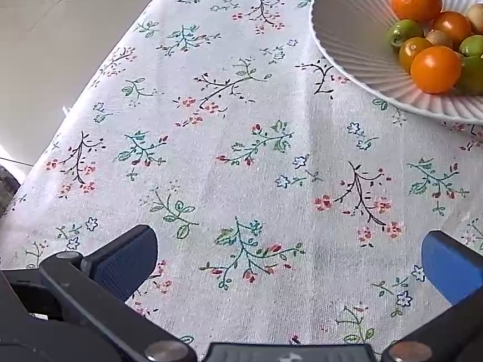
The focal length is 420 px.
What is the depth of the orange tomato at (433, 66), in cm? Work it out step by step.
Physical size ≈ 3.1 cm
Edge pixels: (419, 52), (453, 86)
Apparent size = √((453 - 419)² + (86 - 52)²) = 48 px
Depth = focal length · physical size / apparent size = 420 · 3.1 / 48 = 27.1 cm
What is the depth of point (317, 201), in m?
0.244
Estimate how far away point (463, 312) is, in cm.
7.0
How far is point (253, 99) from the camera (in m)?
0.301
